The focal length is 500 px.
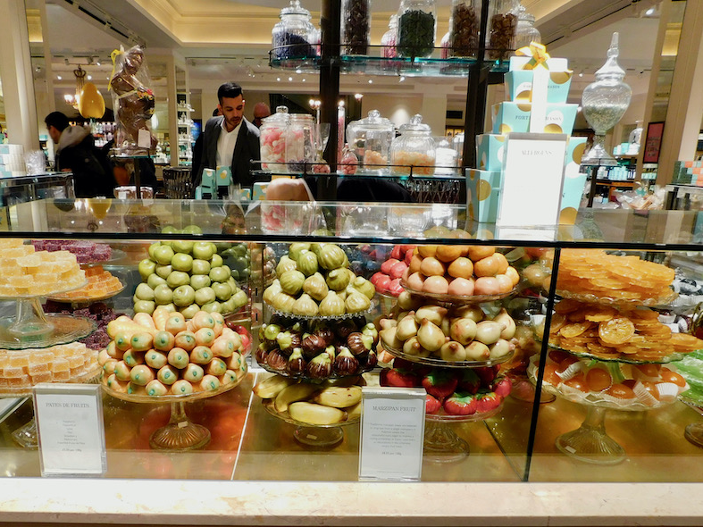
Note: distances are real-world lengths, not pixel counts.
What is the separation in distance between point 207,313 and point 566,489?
42.3 inches

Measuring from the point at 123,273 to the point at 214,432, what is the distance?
819mm

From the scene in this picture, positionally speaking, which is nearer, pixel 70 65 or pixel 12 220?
pixel 12 220

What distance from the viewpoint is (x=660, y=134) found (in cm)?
515

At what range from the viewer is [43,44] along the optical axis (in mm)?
5348

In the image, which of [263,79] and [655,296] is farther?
[263,79]

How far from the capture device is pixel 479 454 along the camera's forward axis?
1425 mm

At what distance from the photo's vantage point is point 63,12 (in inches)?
291

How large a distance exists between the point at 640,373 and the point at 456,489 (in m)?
0.65

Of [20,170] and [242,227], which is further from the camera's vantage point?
[20,170]

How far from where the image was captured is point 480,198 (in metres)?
1.46

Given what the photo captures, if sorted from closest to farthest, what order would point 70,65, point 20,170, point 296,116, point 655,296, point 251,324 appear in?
1. point 655,296
2. point 251,324
3. point 296,116
4. point 20,170
5. point 70,65

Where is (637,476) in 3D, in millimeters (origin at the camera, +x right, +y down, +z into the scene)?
(759, 567, 1356)

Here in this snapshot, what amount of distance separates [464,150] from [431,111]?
10429 mm

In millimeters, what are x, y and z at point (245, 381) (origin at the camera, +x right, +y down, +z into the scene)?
(-379, 421, 1754)

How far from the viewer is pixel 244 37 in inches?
345

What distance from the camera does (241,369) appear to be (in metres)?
1.45

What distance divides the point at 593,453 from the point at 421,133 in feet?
5.67

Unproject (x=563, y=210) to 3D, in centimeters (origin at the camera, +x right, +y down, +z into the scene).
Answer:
(62, -16, 148)

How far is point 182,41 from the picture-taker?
349 inches

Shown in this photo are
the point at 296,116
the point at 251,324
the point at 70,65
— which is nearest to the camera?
the point at 251,324

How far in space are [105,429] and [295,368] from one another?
0.62 metres

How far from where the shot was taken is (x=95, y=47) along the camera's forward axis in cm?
963
